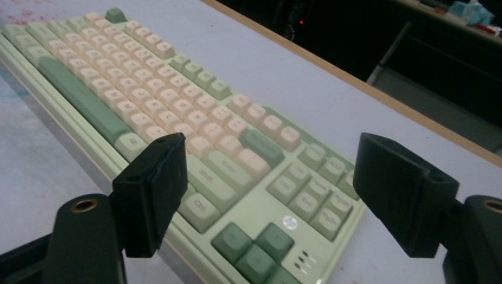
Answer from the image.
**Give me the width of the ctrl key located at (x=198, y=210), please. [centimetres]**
2.2 cm

